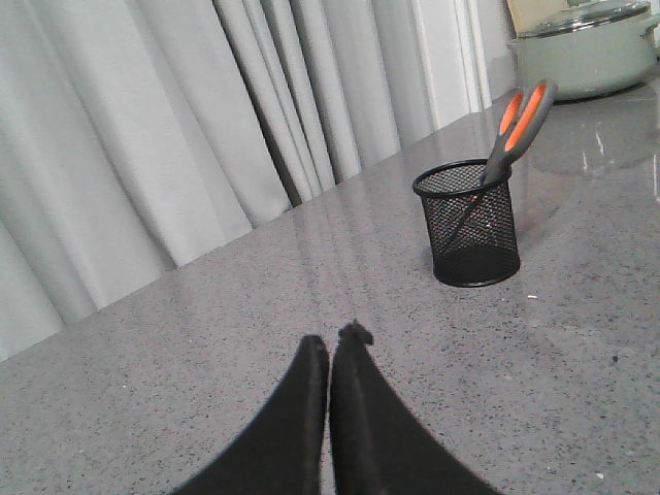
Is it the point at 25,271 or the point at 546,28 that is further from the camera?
the point at 546,28

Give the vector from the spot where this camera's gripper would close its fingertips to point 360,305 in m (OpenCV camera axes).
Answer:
(0.029, 0.043, 0.372)

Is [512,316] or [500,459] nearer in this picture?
[500,459]

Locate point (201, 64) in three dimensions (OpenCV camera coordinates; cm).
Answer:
(-18.3, -23.0, 72.4)

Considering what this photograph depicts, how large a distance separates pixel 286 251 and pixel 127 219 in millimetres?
204

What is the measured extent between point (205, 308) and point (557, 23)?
862 millimetres

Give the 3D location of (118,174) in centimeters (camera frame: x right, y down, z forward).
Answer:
(-27.3, -6.7, 65.7)

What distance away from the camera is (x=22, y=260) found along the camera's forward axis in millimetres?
572

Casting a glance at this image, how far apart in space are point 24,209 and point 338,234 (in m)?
0.369

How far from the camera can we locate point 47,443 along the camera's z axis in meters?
0.409

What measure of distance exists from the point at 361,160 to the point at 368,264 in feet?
1.549

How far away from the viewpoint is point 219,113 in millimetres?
752

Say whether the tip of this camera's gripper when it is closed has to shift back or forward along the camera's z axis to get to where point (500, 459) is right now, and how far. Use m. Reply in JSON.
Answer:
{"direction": "forward", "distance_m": 0.178}

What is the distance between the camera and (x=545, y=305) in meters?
0.418

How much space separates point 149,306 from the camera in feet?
1.976

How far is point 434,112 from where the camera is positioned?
3.543 feet

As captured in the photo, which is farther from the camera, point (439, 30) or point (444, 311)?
point (439, 30)

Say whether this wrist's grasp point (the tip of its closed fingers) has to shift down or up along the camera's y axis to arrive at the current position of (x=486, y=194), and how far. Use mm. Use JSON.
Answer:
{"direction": "up", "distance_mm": 61}

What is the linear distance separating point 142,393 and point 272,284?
18.6 cm

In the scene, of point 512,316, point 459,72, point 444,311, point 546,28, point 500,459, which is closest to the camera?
point 500,459

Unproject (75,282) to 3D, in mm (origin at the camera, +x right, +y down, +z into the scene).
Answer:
(-308, 66, 620)

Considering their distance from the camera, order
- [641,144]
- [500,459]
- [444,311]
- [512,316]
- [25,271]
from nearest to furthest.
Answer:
[500,459]
[512,316]
[444,311]
[25,271]
[641,144]

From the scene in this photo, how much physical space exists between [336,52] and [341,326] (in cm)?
60.7

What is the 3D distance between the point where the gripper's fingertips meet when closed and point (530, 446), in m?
0.236

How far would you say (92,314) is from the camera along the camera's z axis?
632 millimetres

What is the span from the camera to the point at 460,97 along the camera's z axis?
1111 mm

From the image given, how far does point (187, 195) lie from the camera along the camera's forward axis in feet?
2.258
